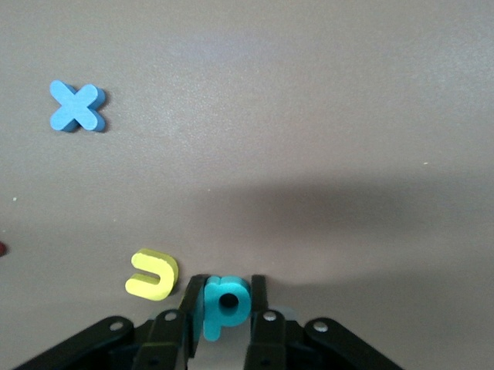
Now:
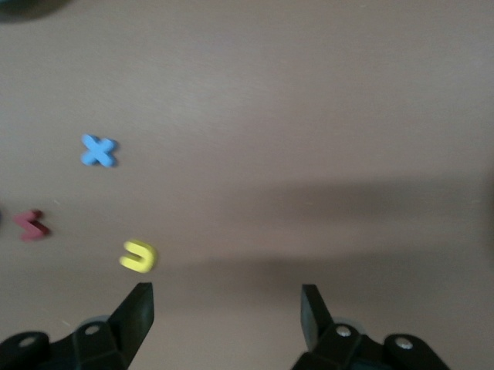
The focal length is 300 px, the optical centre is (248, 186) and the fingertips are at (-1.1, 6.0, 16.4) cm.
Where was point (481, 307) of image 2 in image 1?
out of view
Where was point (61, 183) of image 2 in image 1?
[22, 166]
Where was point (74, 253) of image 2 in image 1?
[51, 279]
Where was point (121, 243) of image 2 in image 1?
[126, 256]
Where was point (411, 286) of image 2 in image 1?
out of view
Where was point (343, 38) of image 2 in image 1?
out of view
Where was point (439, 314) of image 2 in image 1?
out of view
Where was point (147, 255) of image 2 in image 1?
[166, 272]
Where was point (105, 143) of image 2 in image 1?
[88, 94]
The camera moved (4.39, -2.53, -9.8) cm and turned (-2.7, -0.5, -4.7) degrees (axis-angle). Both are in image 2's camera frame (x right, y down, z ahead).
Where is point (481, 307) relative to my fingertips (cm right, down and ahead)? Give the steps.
In image 1: out of view, so can't triangulate
Depth ≈ 23.6 cm
Right of the camera ≈ 18.5 cm
Down from the camera ≈ 9.7 cm
From the fingertips = (right, down, depth) − fingertips = (18.5, 9.7, 23.6) − (-1.1, 6.0, 16.4) = (19.6, 3.7, 7.2) cm
If I closed now, would that point be between the fingertips? no
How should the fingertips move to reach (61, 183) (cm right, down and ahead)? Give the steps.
In image 1: (22, 166)
Lens distortion: small
Without the rotation = (22, 166) rotated by (2.7, 0.5, 4.7) degrees = (28, 134)
Shift in y = 134 − 183 = -49 px
Pixels from centre = 134 − 186 = -52 px
Depth = (focal length × move down − pixels from centre × move ahead) ÷ shift = (300 × (-2.53) − (-52) × (-9.8)) ÷ (-49) = (-759 − 509.6) ÷ (-49) = -1268.6 ÷ (-49) = 25.9 cm
Right of the camera ≈ -16.4 cm
Down from the camera ≈ -0.2 cm
From the fingertips = (right, down, depth) − fingertips = (-16.4, -0.2, 25.9) − (-1.1, 6.0, 16.4) = (-15.3, -6.2, 9.5) cm
If I closed now, would that point be between the fingertips? no
